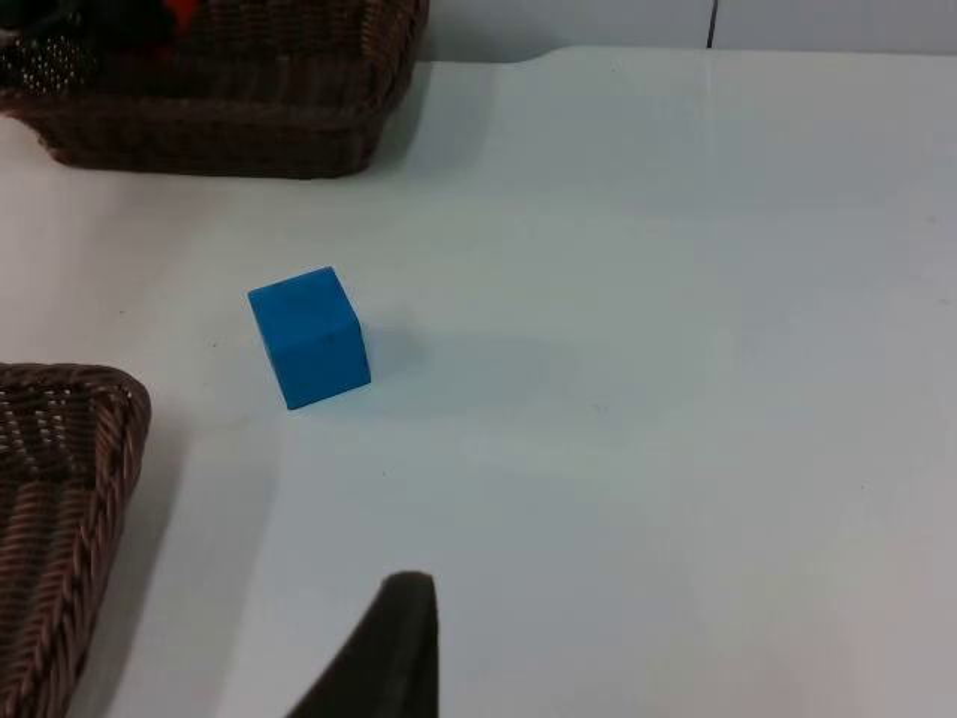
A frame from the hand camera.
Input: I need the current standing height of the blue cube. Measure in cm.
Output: It stands 4.9 cm high.
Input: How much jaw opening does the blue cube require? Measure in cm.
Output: Around 4.8 cm across.
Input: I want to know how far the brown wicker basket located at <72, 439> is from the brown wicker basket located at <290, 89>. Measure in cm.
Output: About 34.6 cm.
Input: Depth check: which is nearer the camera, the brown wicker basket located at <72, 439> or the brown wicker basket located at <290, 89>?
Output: The nearer one is the brown wicker basket located at <72, 439>.
